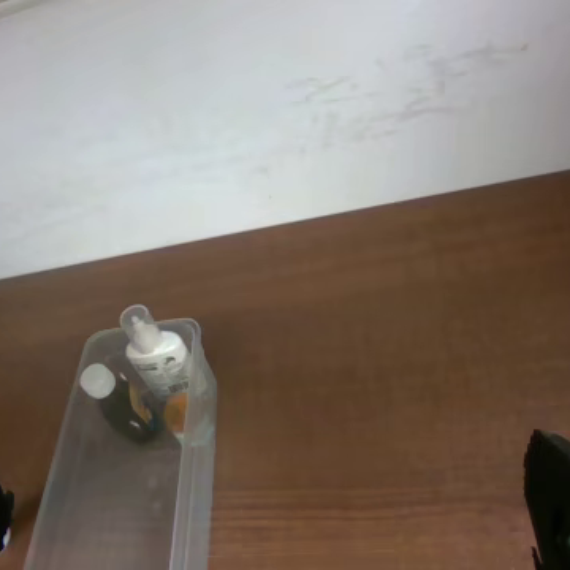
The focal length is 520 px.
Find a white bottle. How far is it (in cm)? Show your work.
Pixel: (155, 349)
Edges: (133, 365), (176, 334)
Span in pixels = √((176 − 133)² + (365 − 334)²) = 53 px
Real span ≈ 5.8 cm
Distance = focal length × real span ÷ span in pixels = 520 × 5.8 ÷ 53 = 56.9 cm
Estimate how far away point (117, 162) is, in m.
0.68
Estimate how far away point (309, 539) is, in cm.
46.1
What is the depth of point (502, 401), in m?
0.49
